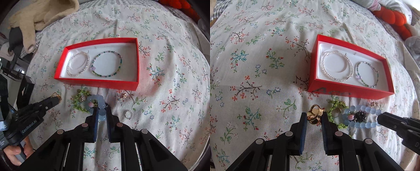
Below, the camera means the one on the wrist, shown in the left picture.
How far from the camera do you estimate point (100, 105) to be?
131 millimetres

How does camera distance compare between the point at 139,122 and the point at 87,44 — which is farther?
the point at 87,44

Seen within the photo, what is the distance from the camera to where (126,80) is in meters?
0.129

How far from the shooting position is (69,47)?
184 millimetres

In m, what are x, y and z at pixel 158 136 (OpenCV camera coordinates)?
(0.120, 0.102, 0.118)

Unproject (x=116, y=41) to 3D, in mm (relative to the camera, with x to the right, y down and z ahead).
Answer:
(29, -98, 144)

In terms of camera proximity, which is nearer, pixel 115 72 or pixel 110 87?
pixel 115 72

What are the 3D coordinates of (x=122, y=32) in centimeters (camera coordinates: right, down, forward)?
(6.1, -17.8, 20.3)

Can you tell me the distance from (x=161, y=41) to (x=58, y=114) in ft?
1.218

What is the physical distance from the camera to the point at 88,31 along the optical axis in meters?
0.265

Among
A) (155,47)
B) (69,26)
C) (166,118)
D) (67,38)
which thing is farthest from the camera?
(69,26)

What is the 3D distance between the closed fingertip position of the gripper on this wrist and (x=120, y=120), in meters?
0.049

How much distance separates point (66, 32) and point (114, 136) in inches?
18.61

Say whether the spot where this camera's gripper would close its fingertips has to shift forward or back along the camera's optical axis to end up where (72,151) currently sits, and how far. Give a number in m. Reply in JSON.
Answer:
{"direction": "back", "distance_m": 0.086}

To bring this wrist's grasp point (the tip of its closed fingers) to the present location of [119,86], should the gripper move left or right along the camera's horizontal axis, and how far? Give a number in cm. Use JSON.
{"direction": "right", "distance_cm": 2.9}

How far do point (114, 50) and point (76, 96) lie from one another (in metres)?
0.144

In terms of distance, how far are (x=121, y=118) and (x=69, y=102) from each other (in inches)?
5.54

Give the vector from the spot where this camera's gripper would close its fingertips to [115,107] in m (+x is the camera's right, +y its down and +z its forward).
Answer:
(0.026, 0.001, 0.034)

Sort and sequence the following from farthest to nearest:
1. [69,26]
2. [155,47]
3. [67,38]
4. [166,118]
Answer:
[69,26] > [67,38] > [155,47] > [166,118]

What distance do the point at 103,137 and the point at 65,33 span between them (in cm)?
47.2

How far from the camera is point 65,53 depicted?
7.31 inches

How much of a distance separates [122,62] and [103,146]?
175 mm

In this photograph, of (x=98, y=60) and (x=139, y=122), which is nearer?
(x=139, y=122)

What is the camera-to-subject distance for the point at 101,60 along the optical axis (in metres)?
0.160

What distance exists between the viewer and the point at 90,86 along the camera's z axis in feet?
0.609

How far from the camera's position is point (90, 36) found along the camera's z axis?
240mm

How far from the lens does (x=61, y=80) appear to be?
0.178 m
